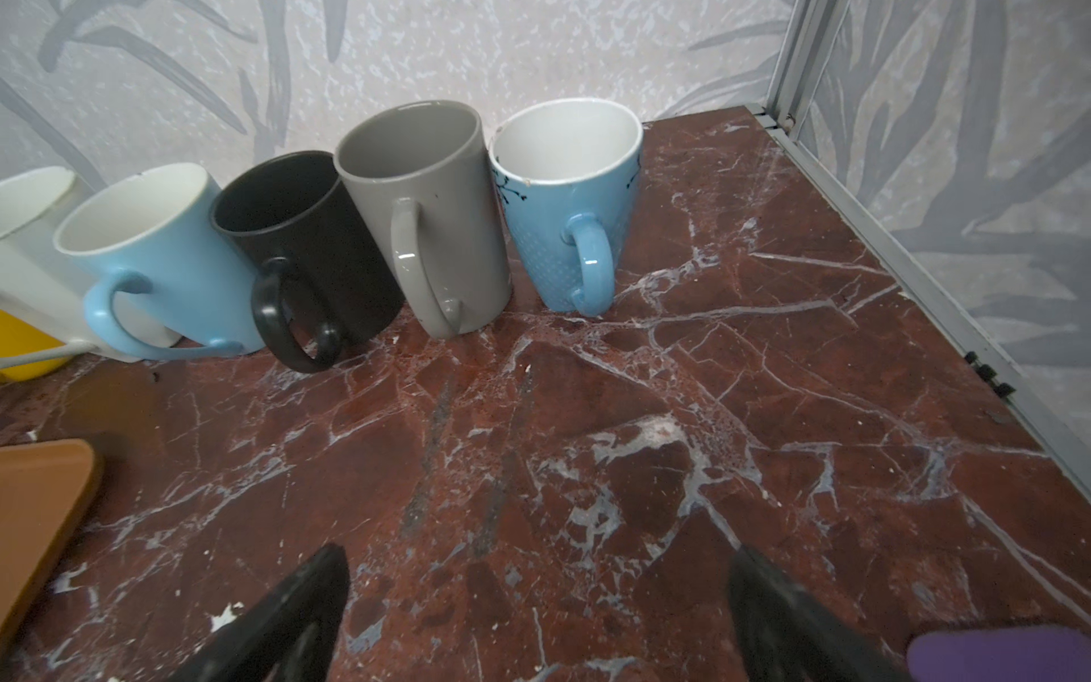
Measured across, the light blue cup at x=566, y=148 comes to 7 centimeters.
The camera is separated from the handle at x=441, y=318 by 20 centimeters.
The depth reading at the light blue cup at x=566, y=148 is 24 centimeters.
